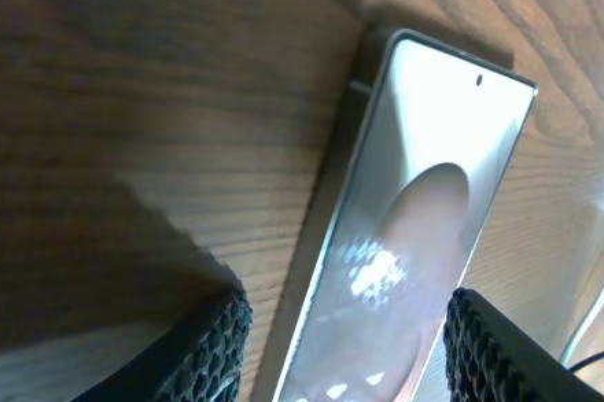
Query: How far left or right, up or down, and forward or back must the fingertips move to reach the phone at (x=434, y=111)?
1: left 2.3 cm, up 3.4 cm and forward 3.3 cm
2: right 2.3 cm, up 3.4 cm and forward 3.3 cm
3: left 2.3 cm, down 3.4 cm and forward 3.3 cm
4: right 2.3 cm, down 3.4 cm and forward 3.3 cm
Result: 2: right 2.3 cm, up 3.4 cm and forward 3.3 cm
